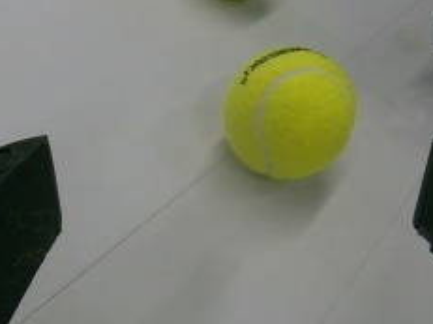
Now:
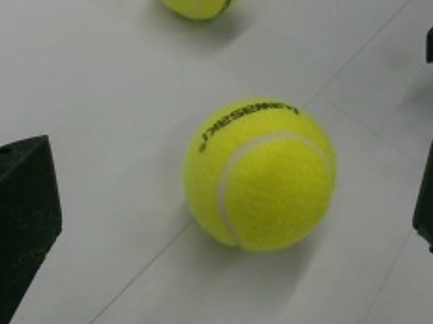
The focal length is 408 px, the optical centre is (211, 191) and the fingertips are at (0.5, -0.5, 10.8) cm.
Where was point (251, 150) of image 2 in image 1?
[286, 79]
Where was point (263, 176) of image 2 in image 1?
[296, 101]
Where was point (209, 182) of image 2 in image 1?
[248, 107]
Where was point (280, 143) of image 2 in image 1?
[310, 75]
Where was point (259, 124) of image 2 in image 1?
[293, 60]
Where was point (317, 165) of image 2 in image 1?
[341, 97]
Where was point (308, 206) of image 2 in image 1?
[331, 131]
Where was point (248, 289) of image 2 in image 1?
[273, 212]
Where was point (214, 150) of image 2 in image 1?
[254, 81]
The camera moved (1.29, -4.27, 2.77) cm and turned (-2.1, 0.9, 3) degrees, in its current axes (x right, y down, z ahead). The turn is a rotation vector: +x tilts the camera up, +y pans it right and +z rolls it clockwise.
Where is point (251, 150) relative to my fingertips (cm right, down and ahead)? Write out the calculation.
In image 1: (286, 79)
Lens distortion: small
Without the rotation = (286, 79) rotated by (2.1, -0.9, -3) degrees = (274, 59)
Shift in y = 59 - 150 = -91 px
Pixels from centre = 59 - 191 = -132 px
Depth = (focal length * move down - pixels from centre * move ahead) / shift = (408 * (-4.27) - (-132) * 2.77) / (-91) = (-1742.16 - (-365.64)) / (-91) = -1376.52 / (-91) = 15.1 cm
Right of the camera = (x - centre x) * depth / focal length = (251 - 211) * 15.1 / 408 = 1.5 cm
Down from the camera = (y - centre y) * depth / focal length = (150 - 191) * 15.1 / 408 = -1.5 cm
From the fingertips = (right, down, depth) - fingertips = (1.5, -1.5, 15.1) - (0.5, -0.5, 10.8) = (1.0, -1.0, 4.3) cm
Between the fingers? no
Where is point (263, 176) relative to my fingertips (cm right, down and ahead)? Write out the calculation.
In image 1: (296, 101)
Lens distortion: small
Without the rotation = (296, 101) rotated by (2.1, -0.9, -3) degrees = (285, 81)
Shift in y = 81 - 176 = -95 px
Pixels from centre = 81 - 191 = -110 px
Depth = (focal length * move down - pixels from centre * move ahead) / shift = (408 * (-4.27) - (-110) * 2.77) / (-95) = (-1742.16 - (-304.7)) / (-95) = -1437.46 / (-95) = 15.1 cm
Right of the camera = (x - centre x) * depth / focal length = (263 - 211) * 15.1 / 408 = 1.9 cm
Down from the camera = (y - centre y) * depth / focal length = (176 - 191) * 15.1 / 408 = -0.6 cm
From the fingertips = (right, down, depth) - fingertips = (1.9, -0.6, 15.1) - (0.5, -0.5, 10.8) = (1.4, -0.1, 4.3) cm
Between the fingers? no
